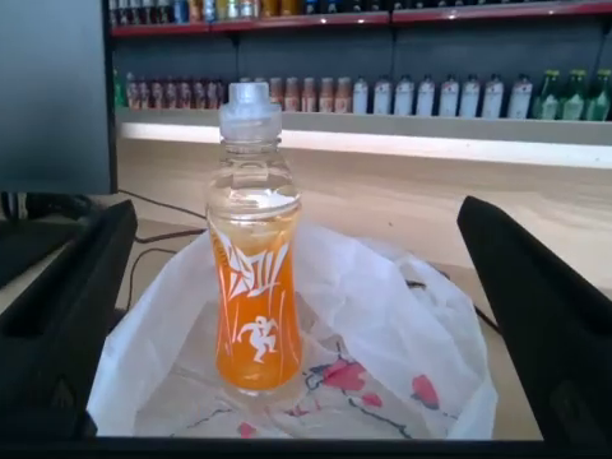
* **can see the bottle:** Y.
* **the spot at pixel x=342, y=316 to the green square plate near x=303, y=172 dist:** Not visible.
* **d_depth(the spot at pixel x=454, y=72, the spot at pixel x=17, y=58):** 128.9 centimeters.
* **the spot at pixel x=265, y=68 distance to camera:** 193.2 centimeters.
